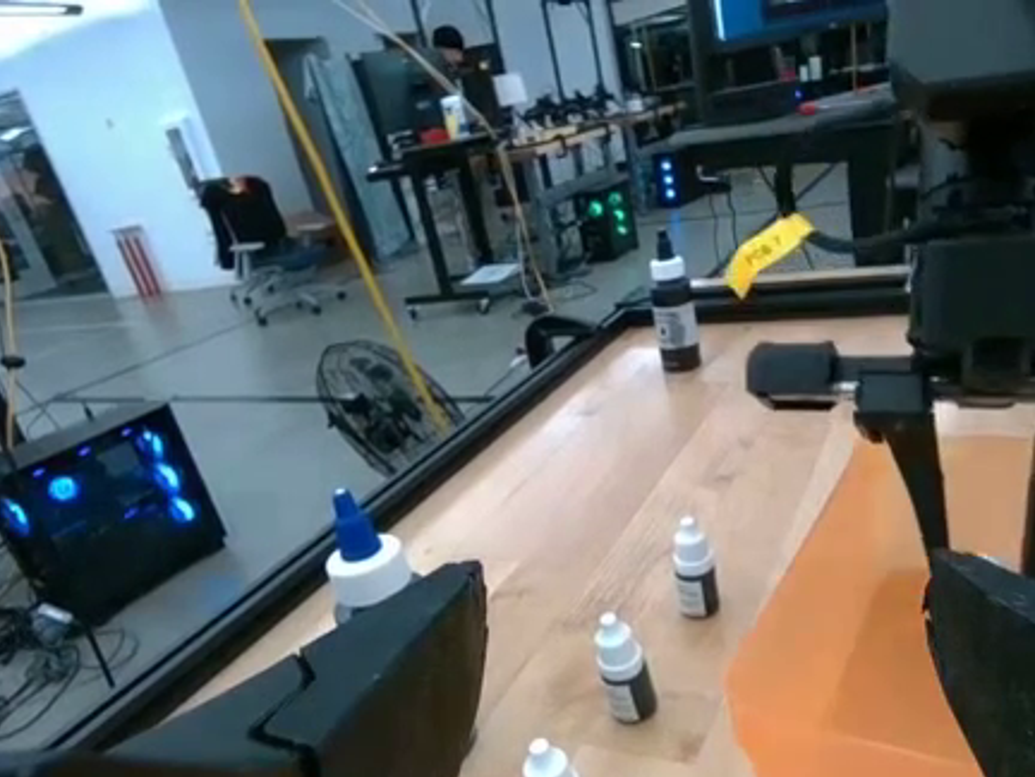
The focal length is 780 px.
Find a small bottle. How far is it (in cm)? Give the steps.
Position in the image: (619, 655)
Edges: (610, 612), (637, 719)
Size in the image = √((637 − 610)² + (719 − 612)²) = 110 px
Actual size ≈ 4.5 cm
Distance from the camera = focal length × actual size ÷ size in the image = 780 × 4.5 ÷ 110 = 31.9 cm
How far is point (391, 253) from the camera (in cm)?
526.7
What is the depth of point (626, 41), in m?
4.37
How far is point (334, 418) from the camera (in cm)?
228.9
